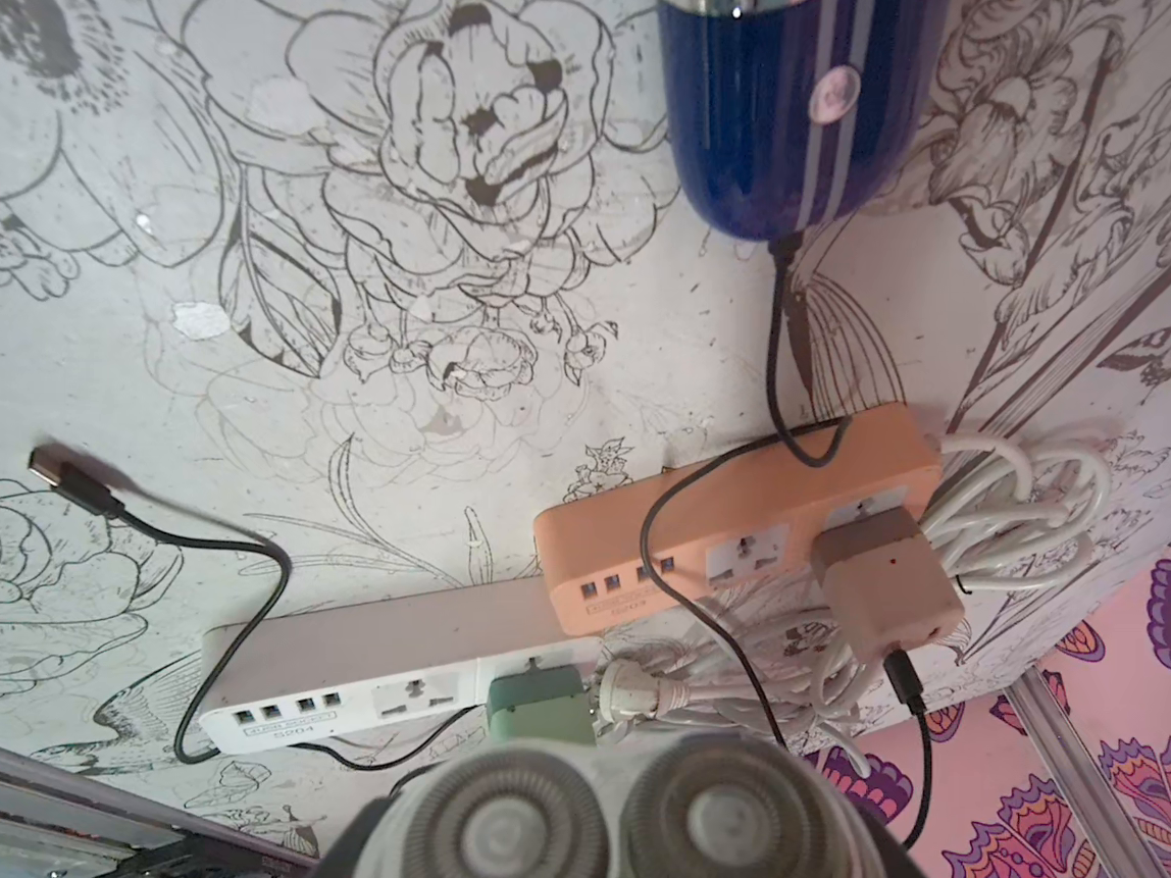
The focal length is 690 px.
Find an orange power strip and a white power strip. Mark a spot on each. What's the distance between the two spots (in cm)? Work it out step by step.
Orange power strip: pixel (739, 528), depth ≈ 25.8 cm
White power strip: pixel (399, 660), depth ≈ 27.2 cm
Offset across the image ≈ 14.1 cm
Depth offset = 27.2 - 25.8 = 1.4 cm
Total distance = √(offset across the image² + depth offset²) = √(14.1² + 1.4²) = 14.2 cm
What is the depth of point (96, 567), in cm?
22.3
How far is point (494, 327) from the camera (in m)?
0.20
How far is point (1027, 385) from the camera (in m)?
0.30
